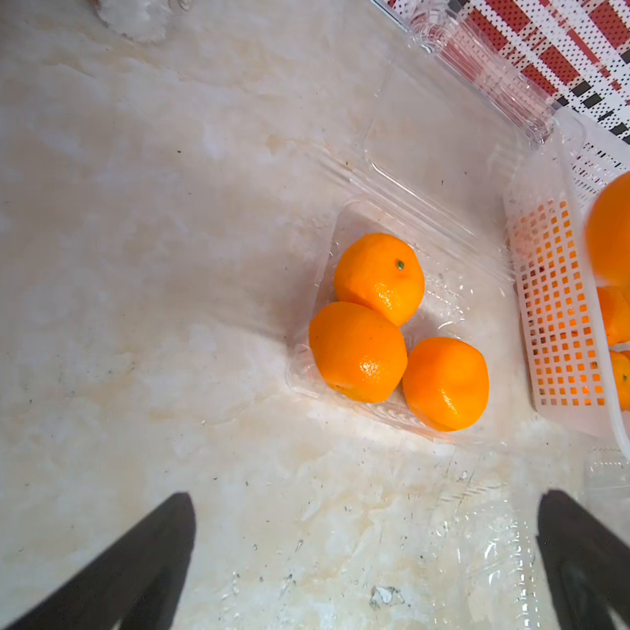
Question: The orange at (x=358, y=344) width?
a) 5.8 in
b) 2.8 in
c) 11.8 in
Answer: b

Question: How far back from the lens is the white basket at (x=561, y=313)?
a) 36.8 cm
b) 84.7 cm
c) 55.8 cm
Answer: a

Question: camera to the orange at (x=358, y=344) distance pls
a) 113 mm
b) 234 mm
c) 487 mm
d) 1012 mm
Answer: b

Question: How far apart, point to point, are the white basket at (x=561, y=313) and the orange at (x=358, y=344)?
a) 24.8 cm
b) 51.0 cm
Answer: a

